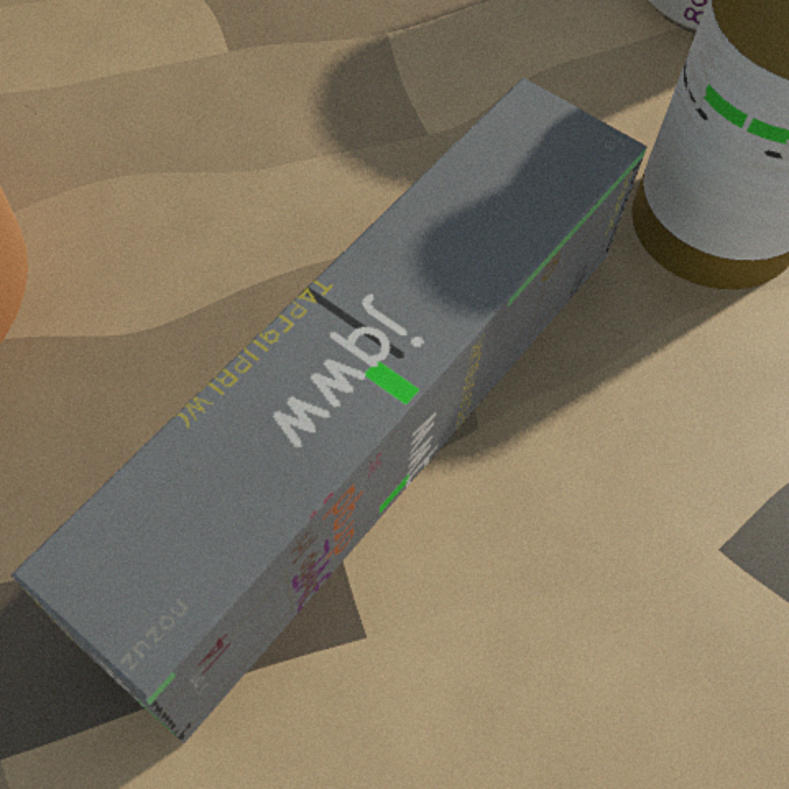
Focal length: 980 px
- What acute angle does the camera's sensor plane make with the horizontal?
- 29°
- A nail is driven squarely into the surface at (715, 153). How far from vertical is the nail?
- 90°
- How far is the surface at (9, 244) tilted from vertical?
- 0°
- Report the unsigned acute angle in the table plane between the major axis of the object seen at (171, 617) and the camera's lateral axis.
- 52°
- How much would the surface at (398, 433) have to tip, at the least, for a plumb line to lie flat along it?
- 1°
